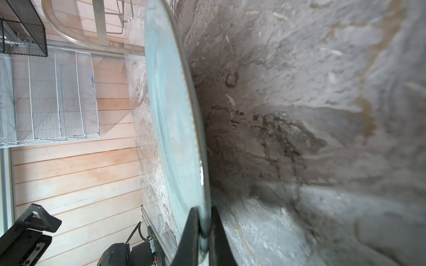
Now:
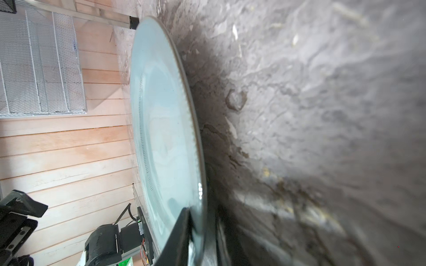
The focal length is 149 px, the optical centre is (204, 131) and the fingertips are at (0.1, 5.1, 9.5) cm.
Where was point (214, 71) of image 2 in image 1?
[216, 66]
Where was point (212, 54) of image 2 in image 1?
[214, 56]
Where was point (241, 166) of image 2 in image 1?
[240, 123]
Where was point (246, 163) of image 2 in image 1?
[242, 118]
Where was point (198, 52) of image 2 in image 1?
[203, 58]
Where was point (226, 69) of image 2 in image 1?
[224, 62]
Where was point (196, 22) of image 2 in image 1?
[201, 39]
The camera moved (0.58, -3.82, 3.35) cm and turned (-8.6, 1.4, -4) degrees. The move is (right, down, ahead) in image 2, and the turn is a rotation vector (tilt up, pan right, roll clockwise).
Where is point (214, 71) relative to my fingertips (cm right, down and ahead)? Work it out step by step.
In image 1: (216, 66)
Lens distortion: small, but non-square pixels can throw off triangulation
Depth by eye ≈ 8.7 cm
Right of the camera ≈ 0.6 cm
Down from the camera ≈ -3.3 cm
From the fingertips = (right, down, depth) - fingertips = (0.6, -3.3, 8.7) - (0.1, 5.1, 9.5) = (0.5, -8.4, -0.8) cm
If I closed now, would that point be between the fingertips? no
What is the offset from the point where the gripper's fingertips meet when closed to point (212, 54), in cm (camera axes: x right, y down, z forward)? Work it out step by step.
In image 1: (214, 56)
Lens distortion: small
Without the rotation = (214, 56) rotated by (8.6, -1.4, 4) degrees = (218, 27)
Parallax in y = 27 - 54 = -27 px
Pixels from centre = 27 - 131 = -104 px
Depth = (focal length × move down - pixels from centre × move ahead) / parallax = (149 × (-3.82) - (-104) × 3.35) / (-27) = (-569.18 - (-348.4)) / (-27) = -220.78 / (-27) = 8.2 cm
Right of the camera ≈ 0.4 cm
Down from the camera ≈ -3.9 cm
From the fingertips = (right, down, depth) - fingertips = (0.4, -3.9, 8.2) - (0.1, 5.1, 9.5) = (0.3, -9.0, -1.3) cm
If I closed now, would that point be between the fingertips? no
